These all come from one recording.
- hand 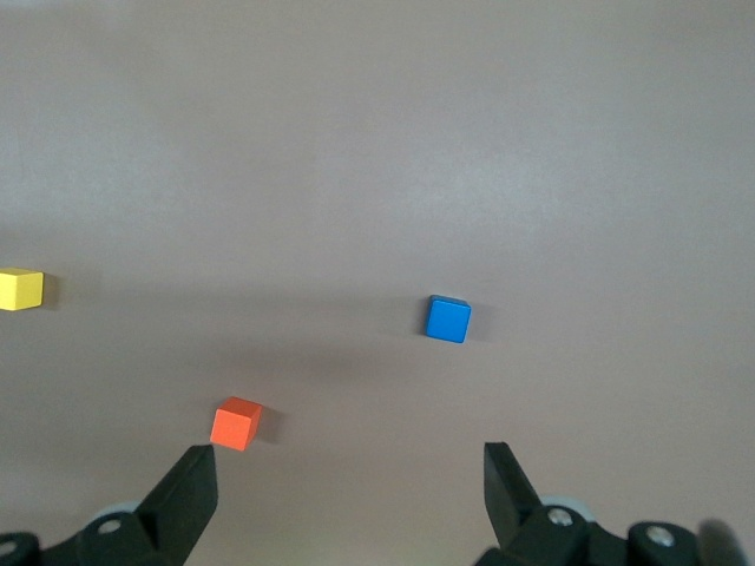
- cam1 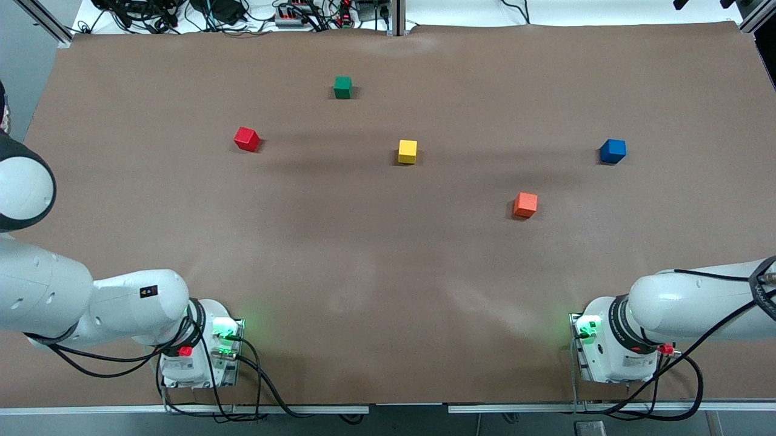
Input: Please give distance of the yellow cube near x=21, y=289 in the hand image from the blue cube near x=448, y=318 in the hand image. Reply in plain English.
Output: Roughly 23.0in in a straight line.
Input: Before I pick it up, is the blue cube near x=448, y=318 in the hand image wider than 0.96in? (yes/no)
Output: Yes.
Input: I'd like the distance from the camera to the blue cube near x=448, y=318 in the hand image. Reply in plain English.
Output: Estimated at 23.0in.
